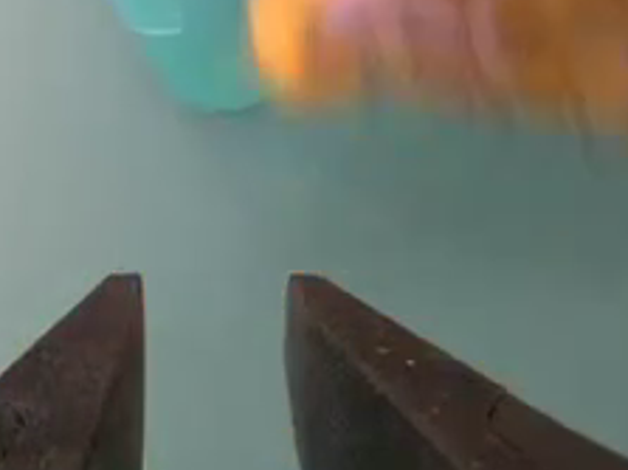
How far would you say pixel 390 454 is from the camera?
7.7cm

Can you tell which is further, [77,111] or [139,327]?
[77,111]

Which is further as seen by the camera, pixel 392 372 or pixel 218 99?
pixel 218 99

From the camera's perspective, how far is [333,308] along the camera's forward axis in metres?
0.098

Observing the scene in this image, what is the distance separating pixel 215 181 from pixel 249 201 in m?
0.012

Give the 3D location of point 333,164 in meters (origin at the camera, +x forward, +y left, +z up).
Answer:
(0.247, -0.004, 0.019)

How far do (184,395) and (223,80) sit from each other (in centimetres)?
8.5

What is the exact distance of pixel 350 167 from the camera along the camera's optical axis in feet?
0.805

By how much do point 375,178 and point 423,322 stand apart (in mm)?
41

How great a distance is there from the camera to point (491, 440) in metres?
0.072

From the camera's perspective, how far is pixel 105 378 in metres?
0.076

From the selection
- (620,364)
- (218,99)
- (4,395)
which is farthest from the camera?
(218,99)

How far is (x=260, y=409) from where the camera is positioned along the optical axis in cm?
21.7

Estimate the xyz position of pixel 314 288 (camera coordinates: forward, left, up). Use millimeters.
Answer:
(104, 1, -6)

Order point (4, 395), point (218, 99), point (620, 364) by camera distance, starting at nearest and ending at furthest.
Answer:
point (4, 395) → point (620, 364) → point (218, 99)

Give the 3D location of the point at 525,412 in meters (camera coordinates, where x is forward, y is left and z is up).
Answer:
(0.077, -0.016, -0.014)

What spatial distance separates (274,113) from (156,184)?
3.9cm

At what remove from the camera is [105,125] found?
10.62 inches

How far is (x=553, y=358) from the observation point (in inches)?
8.31

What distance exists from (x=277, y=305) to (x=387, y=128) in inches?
2.24

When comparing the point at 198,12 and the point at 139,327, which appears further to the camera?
the point at 198,12

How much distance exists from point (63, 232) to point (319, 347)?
6.95 inches

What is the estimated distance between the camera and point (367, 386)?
3.18 inches
